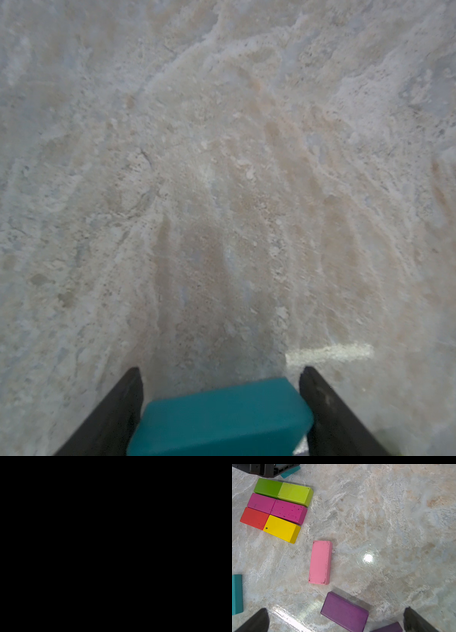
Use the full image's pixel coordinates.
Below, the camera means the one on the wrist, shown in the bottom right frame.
- the six-block slab at 278,510 separation from fingertips: 20.9 centimetres
